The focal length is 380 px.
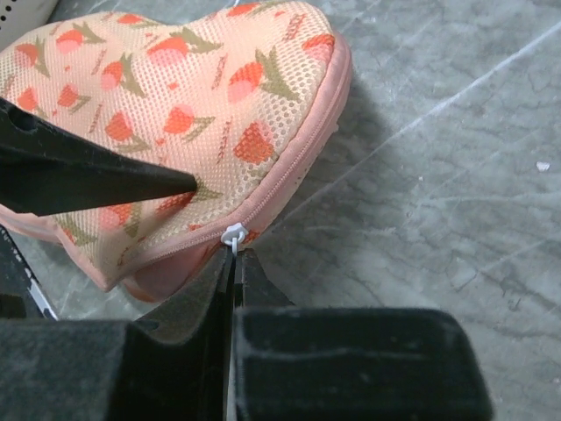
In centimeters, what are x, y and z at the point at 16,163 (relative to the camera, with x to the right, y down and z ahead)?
(-7.9, -1.4, 10.7)

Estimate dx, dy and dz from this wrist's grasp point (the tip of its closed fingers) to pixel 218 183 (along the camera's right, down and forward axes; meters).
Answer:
(-0.008, -0.029, 0.005)

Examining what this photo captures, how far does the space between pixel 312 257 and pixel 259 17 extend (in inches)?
5.03

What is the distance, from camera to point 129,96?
19.0cm

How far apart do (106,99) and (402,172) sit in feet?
0.511

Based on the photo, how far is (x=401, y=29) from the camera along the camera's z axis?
8.13 inches

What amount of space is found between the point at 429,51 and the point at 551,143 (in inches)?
2.84

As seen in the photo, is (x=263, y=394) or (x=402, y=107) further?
(x=402, y=107)

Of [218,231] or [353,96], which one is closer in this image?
[218,231]

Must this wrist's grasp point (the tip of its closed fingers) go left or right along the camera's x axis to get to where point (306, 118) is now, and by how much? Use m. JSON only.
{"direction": "right", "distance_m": 0.027}

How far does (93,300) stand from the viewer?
10.61 inches

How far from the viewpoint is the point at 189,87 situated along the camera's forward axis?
0.616 ft

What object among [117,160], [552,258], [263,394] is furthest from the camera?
[552,258]

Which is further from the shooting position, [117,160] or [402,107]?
[402,107]

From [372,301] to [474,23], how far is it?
144 millimetres

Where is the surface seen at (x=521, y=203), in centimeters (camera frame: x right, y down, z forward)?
(10.2, -0.3, 16.9)

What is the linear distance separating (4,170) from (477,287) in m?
0.185

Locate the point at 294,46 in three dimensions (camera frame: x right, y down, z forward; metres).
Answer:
(0.006, -0.074, 0.171)

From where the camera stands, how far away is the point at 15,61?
0.209m

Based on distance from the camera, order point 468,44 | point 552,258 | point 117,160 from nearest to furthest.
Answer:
point 117,160
point 552,258
point 468,44

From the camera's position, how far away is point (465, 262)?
0.174 m

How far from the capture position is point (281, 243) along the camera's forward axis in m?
0.213

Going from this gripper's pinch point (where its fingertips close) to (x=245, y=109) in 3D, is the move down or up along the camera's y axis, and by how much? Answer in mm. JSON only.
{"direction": "up", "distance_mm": 62}

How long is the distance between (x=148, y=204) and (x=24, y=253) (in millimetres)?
232

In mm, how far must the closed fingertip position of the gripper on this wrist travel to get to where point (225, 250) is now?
16

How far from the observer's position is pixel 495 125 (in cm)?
17.9

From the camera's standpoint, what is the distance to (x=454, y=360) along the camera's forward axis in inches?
1.27
